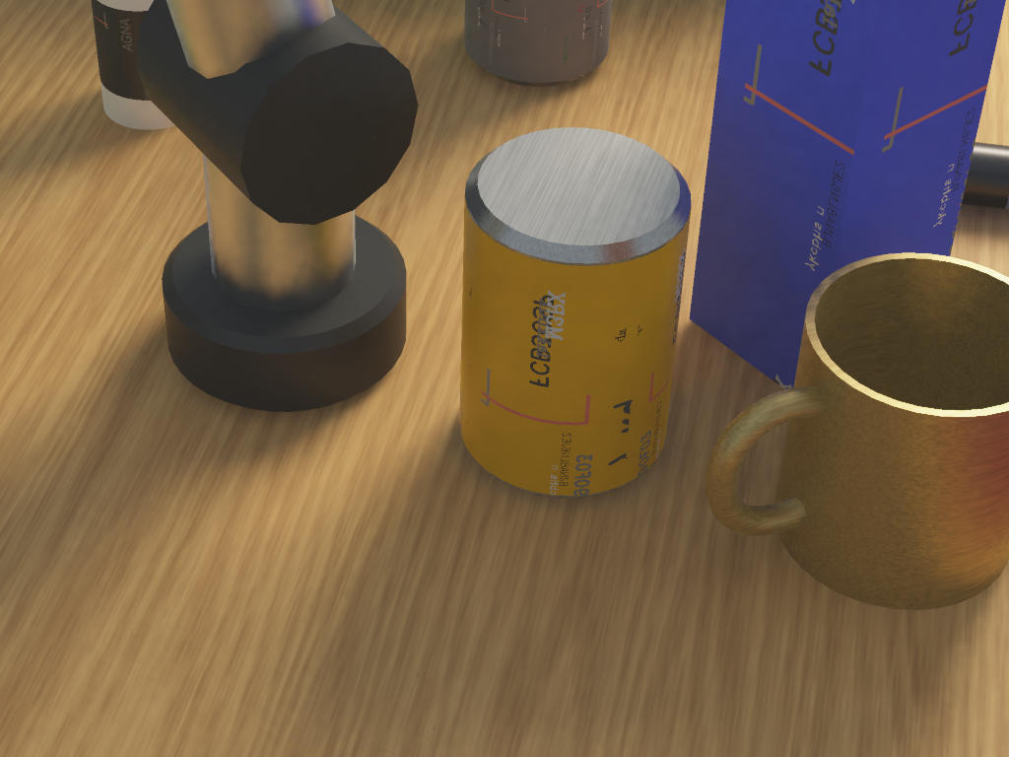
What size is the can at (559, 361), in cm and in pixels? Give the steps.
True size ≈ 12.6 cm
Endpoints: (545, 495), (585, 128)
Apparent size = √((585 − 545)² + (495 − 128)²) = 369 px
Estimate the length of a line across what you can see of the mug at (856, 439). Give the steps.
True size ≈ 11.2 cm
Endpoints: (856, 261), (856, 599)
Apparent size = 599 − 261 = 338 px
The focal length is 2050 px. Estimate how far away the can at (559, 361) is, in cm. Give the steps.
Depth = focal length × true size ÷ apparent size = 2050 × 12.6 ÷ 369 = 70.0 cm
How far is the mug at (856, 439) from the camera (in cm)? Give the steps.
Depth = focal length × true size ÷ apparent size = 2050 × 11.2 ÷ 338 = 67.9 cm
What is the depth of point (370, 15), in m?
0.95
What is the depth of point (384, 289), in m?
0.74
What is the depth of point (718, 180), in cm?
73.9
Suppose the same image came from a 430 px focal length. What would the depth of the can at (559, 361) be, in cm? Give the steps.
Depth = focal length × true size ÷ apparent size = 430 × 12.6 ÷ 369 = 14.7 cm
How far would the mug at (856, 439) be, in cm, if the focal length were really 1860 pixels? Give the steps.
Depth = focal length × true size ÷ apparent size = 1860 × 11.2 ÷ 338 = 61.6 cm
